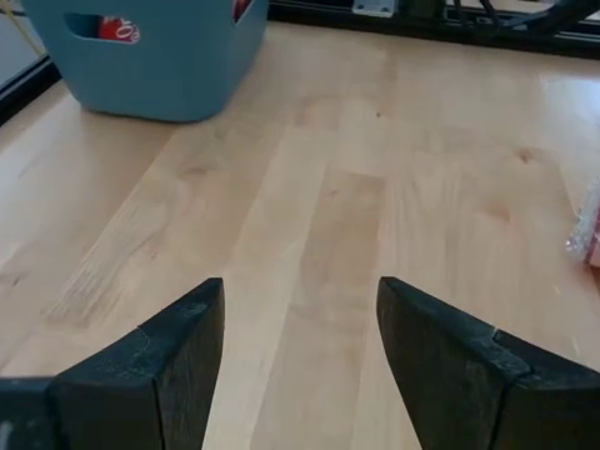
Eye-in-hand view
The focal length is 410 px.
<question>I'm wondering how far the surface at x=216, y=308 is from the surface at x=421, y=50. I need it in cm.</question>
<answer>The distance is about 49.0 centimetres.</answer>
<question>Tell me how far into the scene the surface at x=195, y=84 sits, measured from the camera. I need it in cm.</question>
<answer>Roughly 33.7 centimetres.</answer>
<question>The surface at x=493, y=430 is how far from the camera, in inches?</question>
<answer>It's about 2.5 inches away.</answer>
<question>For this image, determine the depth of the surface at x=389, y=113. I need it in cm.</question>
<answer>Roughly 40.0 centimetres.</answer>
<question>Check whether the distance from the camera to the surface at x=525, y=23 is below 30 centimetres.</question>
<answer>Nope.</answer>
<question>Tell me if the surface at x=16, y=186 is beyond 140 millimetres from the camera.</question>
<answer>Yep.</answer>
